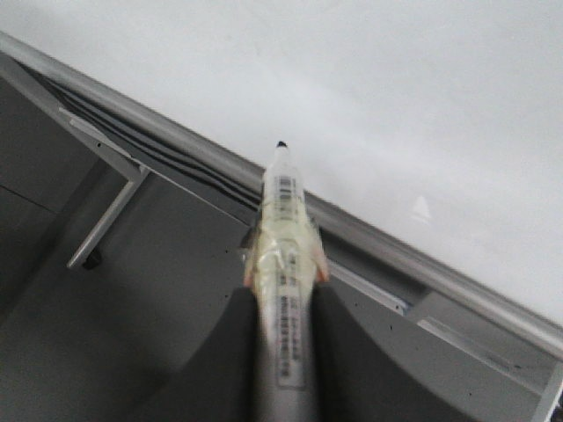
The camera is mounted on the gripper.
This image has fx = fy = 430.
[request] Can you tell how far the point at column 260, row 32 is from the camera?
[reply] ~23.3 cm
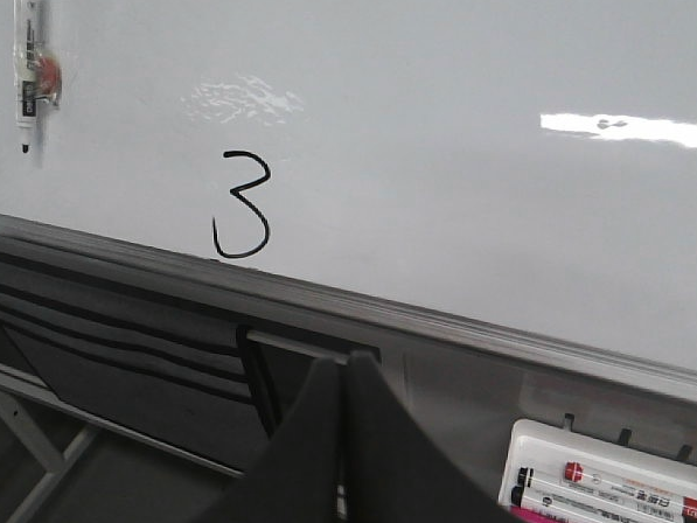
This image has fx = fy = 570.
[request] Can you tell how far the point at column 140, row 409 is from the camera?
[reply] ~73.9 cm
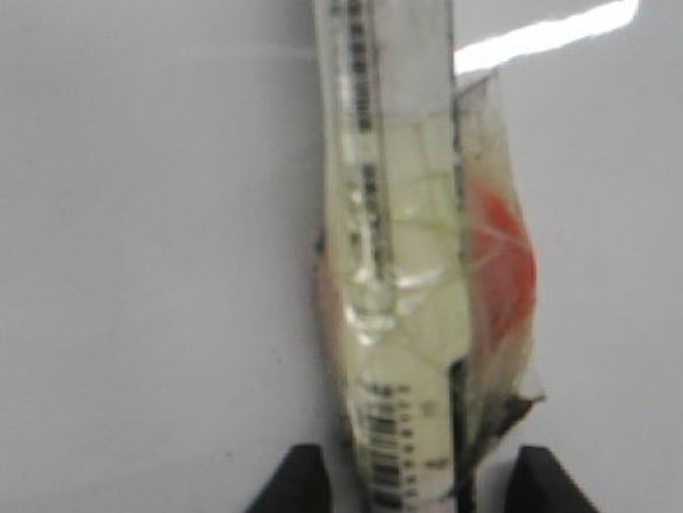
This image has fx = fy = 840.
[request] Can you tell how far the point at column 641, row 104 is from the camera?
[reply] ~11.3 cm
